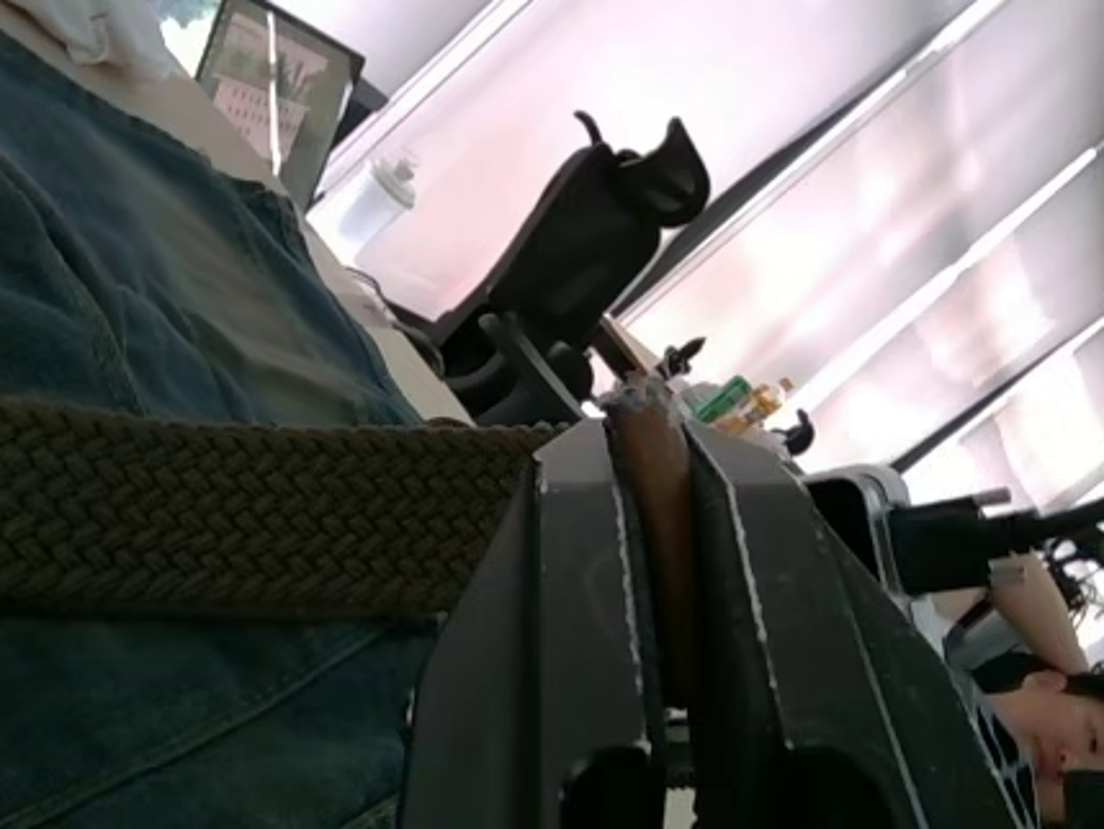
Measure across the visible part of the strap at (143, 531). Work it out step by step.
Physical size ≈ 3.9 cm
Edge pixels: (140, 616), (148, 420)
Size in the image = √((148 − 140)² + (616 − 420)²) = 196 px
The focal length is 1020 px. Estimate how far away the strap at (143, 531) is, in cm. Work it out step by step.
Distance from the camera = focal length × physical size / size in the image = 1020 × 3.9 / 196 = 20.3 cm
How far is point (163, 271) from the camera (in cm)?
42.6
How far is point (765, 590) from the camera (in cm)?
6.9
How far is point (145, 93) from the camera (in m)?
0.587
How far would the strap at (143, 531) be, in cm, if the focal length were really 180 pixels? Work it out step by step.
Distance from the camera = focal length × physical size / size in the image = 180 × 3.9 / 196 = 3.6 cm
